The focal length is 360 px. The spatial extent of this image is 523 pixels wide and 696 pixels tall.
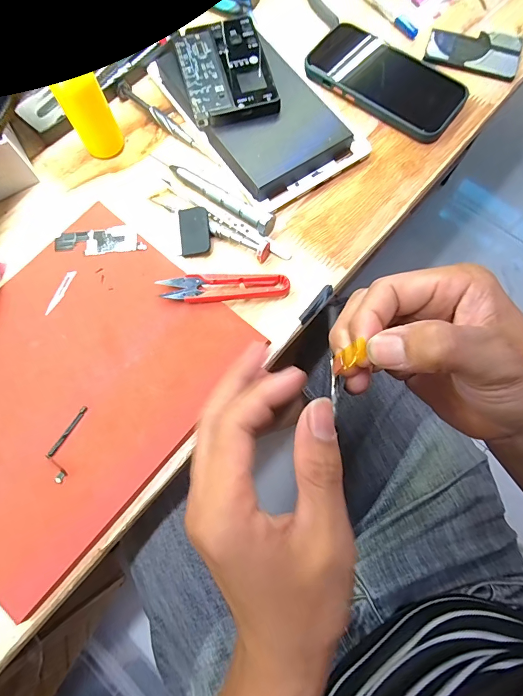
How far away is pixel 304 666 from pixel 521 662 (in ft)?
0.659

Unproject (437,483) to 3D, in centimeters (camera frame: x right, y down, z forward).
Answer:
(19.3, 14.9, 39.9)

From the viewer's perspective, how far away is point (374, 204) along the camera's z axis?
0.321m

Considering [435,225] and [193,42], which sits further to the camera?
[435,225]

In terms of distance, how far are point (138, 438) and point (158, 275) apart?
0.130 m

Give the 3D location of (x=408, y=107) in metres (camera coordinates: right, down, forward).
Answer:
(0.137, -0.223, 0.338)

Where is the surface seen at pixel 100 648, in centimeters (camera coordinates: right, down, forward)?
(-31.7, 59.2, 71.7)

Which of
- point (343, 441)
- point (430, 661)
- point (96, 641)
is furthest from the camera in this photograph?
point (96, 641)

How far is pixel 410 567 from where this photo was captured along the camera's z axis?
1.164 feet

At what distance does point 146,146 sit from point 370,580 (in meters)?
0.463

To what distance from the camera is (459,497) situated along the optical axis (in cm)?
39.1

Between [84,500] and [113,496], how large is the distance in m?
0.019

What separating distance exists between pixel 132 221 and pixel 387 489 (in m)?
0.384

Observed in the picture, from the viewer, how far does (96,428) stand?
26.4 cm

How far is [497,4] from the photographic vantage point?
1.244ft

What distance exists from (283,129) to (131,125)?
0.476 ft

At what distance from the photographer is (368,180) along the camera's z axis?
32.7cm

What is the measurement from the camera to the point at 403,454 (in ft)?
1.381

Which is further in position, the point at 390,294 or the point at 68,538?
the point at 68,538

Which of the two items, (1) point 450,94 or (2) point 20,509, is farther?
(1) point 450,94

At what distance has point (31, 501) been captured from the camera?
0.812 feet

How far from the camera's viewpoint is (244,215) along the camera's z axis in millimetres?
307

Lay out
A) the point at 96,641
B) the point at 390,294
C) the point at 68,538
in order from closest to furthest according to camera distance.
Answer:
the point at 390,294, the point at 68,538, the point at 96,641
